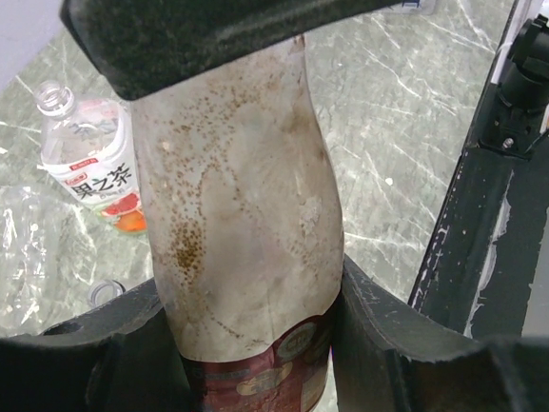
estimated 3D distance, the point at (216,220) to the point at (381,97)	57 centimeters
camera-nearest of the point at (186,169) and the point at (381,97)	The point at (186,169)
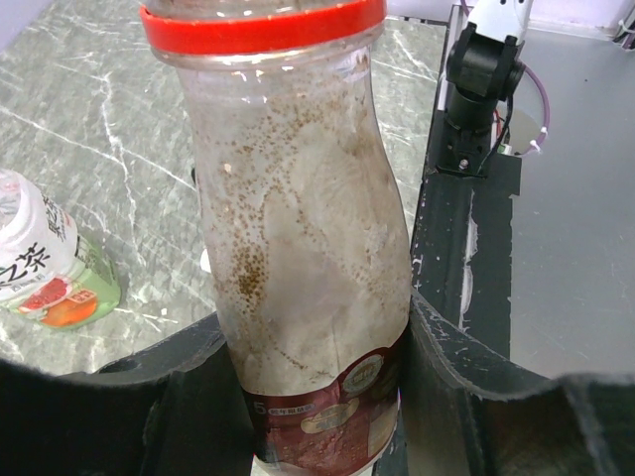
estimated 3D distance, the point at (316,89) to the point at (451,258)	46 centimeters
camera-nearest of the point at (451,258) and the point at (6,66)	The point at (451,258)
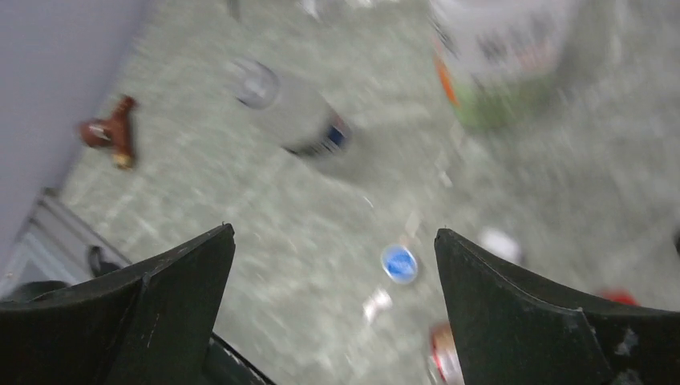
estimated 3D distance, the point at (74,69) to the point at (594,166)	65 centimeters
camera-nearest of the point at (338,38) and the point at (127,292)	The point at (127,292)
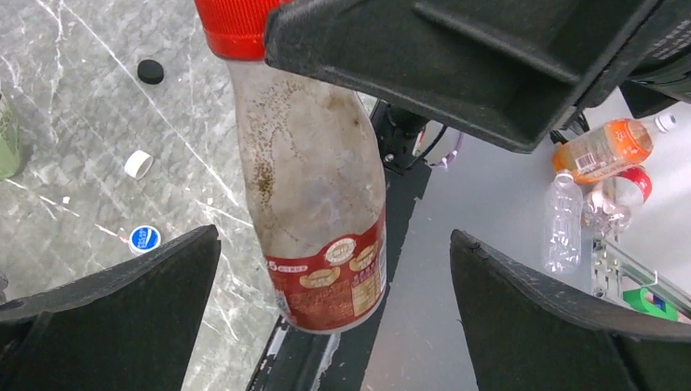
estimated 3D distance, the point at (162,296) to the point at (430,384)	48 centimeters
camera-nearest of the point at (23,136) and the point at (162,296)	The point at (162,296)
